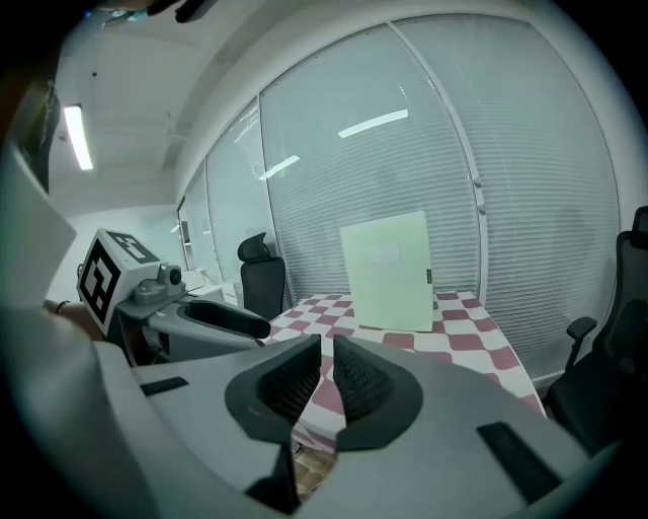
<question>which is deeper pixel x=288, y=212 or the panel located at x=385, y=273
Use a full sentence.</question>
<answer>Checking pixel x=288, y=212 against the panel located at x=385, y=273, the farther from the camera turns out to be pixel x=288, y=212.</answer>
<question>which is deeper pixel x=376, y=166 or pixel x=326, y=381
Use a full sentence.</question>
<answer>Checking pixel x=376, y=166 against pixel x=326, y=381, the farther from the camera turns out to be pixel x=376, y=166.</answer>
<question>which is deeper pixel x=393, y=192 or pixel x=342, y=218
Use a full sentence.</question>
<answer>Checking pixel x=393, y=192 against pixel x=342, y=218, the farther from the camera turns out to be pixel x=342, y=218.</answer>
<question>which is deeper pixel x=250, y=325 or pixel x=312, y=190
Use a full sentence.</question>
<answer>Checking pixel x=250, y=325 against pixel x=312, y=190, the farther from the camera turns out to be pixel x=312, y=190.</answer>
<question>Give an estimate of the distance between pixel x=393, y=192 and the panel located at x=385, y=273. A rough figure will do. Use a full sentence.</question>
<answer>The distance separating pixel x=393, y=192 and the panel located at x=385, y=273 is roughly 426 millimeters.</answer>
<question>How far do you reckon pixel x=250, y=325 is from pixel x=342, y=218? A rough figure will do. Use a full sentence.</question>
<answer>The Euclidean distance from pixel x=250, y=325 to pixel x=342, y=218 measures 691 millimeters.</answer>
